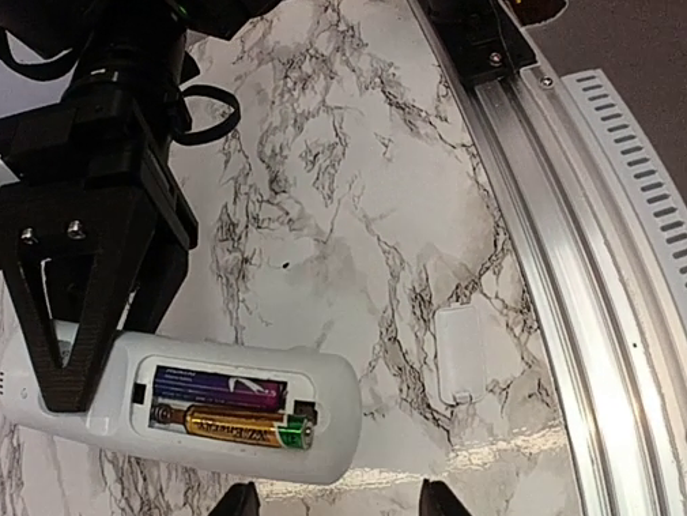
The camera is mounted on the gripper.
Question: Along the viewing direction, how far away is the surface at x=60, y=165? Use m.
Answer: 0.137 metres

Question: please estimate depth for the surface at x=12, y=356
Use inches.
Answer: 5.6 inches

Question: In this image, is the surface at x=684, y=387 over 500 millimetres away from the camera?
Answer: no

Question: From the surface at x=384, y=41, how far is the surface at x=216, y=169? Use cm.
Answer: 20.4 centimetres

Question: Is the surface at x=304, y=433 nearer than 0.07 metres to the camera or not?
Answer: no

